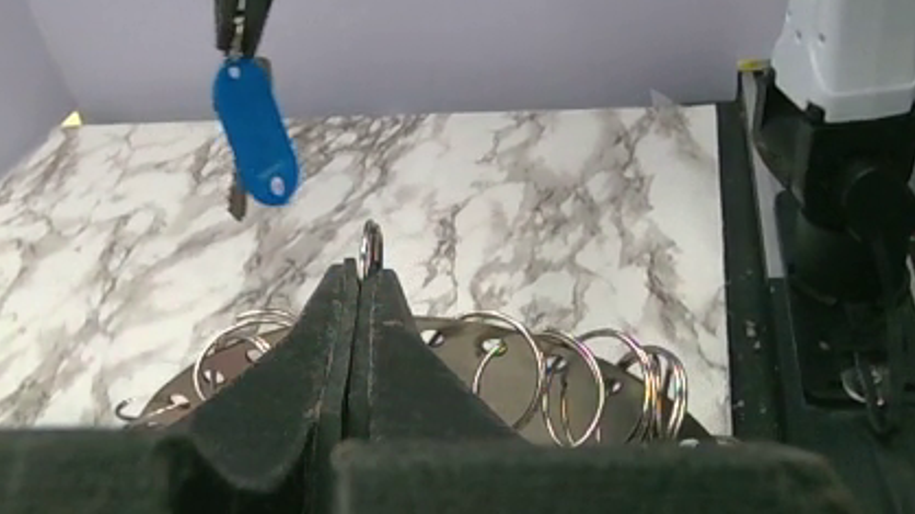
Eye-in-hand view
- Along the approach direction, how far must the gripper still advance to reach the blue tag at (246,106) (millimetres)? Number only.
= 104
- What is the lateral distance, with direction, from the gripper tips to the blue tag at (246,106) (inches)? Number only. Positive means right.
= -1.6
